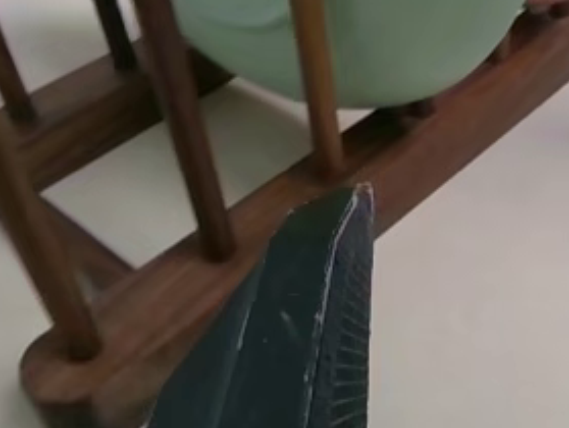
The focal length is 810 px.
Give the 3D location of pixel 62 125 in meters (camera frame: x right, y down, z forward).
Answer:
(-0.067, -0.028, 0.261)

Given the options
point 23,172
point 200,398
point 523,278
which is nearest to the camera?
point 200,398

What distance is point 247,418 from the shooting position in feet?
0.217

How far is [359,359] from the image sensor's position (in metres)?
0.088

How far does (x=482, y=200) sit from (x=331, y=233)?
150mm

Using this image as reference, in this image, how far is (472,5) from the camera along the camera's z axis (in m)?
0.174

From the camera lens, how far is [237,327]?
0.247 feet

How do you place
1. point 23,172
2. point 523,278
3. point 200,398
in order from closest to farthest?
point 200,398 < point 23,172 < point 523,278

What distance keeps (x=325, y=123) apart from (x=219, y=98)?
92 millimetres

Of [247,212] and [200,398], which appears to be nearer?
[200,398]

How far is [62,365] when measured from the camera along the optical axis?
184mm

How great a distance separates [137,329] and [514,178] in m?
0.113

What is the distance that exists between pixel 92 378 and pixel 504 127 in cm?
13.9

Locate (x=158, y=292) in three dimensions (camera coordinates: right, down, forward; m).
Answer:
(-0.028, 0.018, 0.196)

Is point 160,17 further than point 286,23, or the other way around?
point 286,23

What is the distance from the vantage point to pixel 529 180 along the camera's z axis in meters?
0.229

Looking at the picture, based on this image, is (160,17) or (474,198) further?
(474,198)

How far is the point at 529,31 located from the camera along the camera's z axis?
10.06 inches

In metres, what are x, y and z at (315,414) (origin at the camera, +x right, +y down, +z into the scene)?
(0.003, 0.016, 0.066)

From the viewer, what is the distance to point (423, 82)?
0.203 meters

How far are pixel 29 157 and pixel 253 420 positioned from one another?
20.8 cm

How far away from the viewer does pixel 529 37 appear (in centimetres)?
25.4

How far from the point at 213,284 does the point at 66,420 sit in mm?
41
